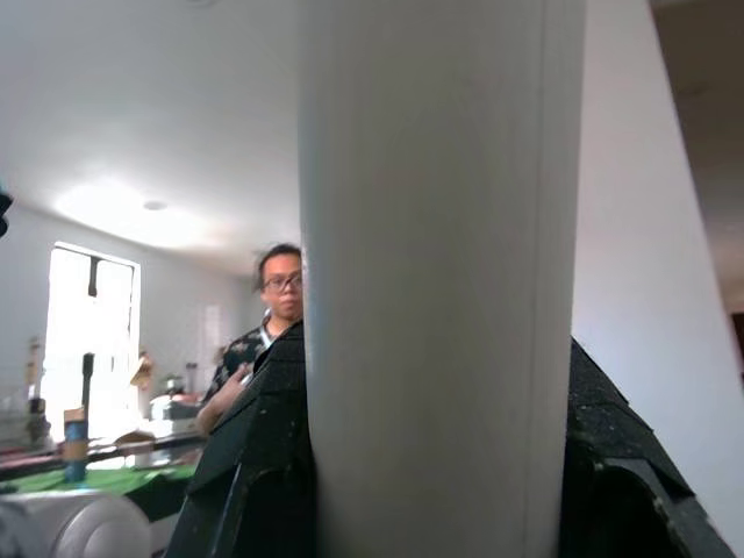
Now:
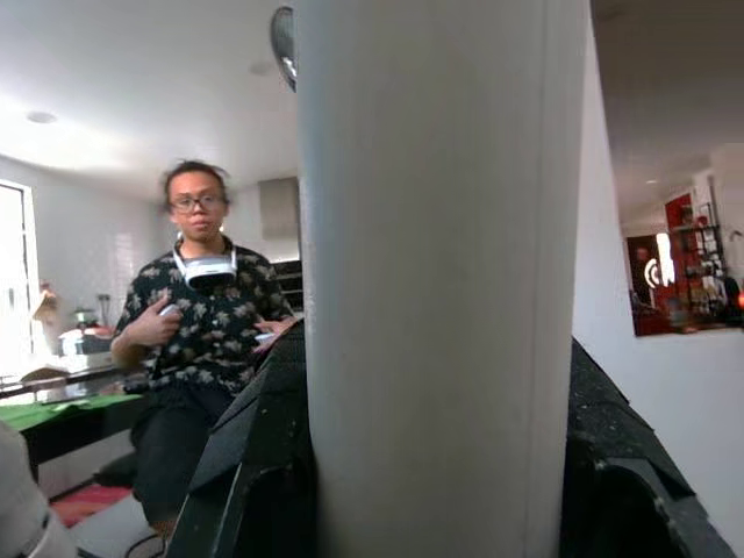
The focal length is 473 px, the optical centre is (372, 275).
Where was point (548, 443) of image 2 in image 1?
on the gripper
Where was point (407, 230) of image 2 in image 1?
moved
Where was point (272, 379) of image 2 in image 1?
on the gripper
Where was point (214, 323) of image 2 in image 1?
hidden
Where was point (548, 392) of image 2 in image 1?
on the gripper
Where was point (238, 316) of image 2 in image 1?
hidden
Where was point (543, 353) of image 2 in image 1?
on the gripper
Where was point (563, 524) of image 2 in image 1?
on the gripper
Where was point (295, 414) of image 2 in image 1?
on the gripper
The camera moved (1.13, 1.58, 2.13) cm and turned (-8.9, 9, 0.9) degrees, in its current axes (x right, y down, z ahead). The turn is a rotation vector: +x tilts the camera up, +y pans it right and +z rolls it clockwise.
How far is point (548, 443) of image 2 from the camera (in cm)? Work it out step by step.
In image 1: it moves with the camera, so can't triangulate
Depth by eye ≈ 5.8 cm
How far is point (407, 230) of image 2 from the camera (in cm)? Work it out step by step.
In image 1: it moved, so can't triangulate
Depth by eye ≈ 5.4 cm
